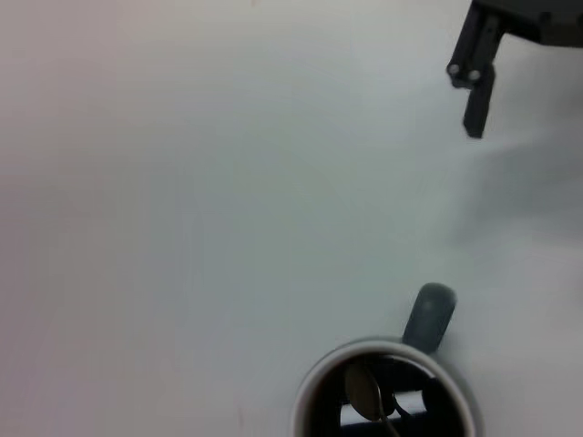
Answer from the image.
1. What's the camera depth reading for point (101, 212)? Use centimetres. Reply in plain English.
The distance from the camera to point (101, 212) is 40.7 centimetres.
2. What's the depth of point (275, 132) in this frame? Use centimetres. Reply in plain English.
In this image, the depth of point (275, 132) is roughly 39.0 centimetres.
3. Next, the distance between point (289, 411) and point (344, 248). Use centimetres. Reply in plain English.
As the crow flies, point (289, 411) to point (344, 248) is 10.5 centimetres.
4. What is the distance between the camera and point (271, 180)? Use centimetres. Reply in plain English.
The camera is separated from point (271, 180) by 38.0 centimetres.
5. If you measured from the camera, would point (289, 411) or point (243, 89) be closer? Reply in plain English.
For point (289, 411) versus point (243, 89), closer to the camera is point (289, 411).
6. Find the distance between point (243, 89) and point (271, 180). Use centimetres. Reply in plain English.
The Euclidean distance from point (243, 89) to point (271, 180) measures 7.6 centimetres.
